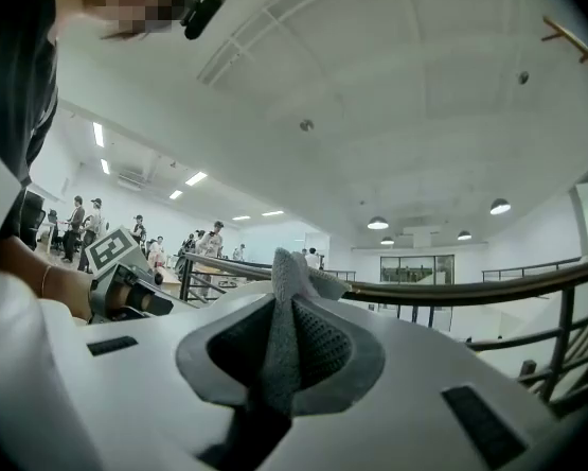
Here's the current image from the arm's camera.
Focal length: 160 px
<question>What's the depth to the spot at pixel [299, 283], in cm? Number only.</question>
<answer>10.7</answer>
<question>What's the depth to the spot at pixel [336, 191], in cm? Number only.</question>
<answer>472.0</answer>
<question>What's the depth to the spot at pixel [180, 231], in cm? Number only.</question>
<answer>576.4</answer>
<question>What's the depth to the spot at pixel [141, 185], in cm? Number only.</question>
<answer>443.3</answer>
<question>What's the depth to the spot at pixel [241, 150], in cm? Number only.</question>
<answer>232.3</answer>
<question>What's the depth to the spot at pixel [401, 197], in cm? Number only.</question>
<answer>455.6</answer>
